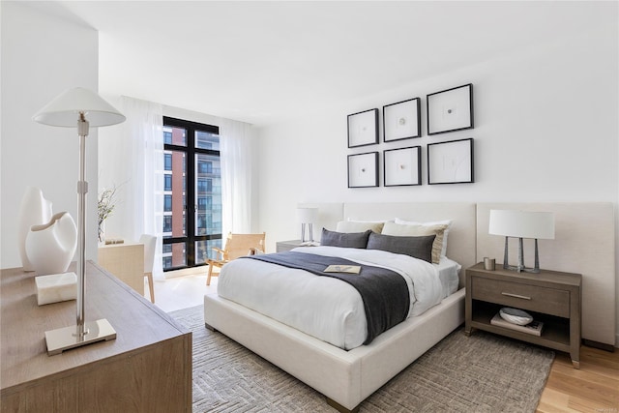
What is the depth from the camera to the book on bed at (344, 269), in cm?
232.2
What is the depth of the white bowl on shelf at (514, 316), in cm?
252.3
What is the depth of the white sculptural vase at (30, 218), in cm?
145.3
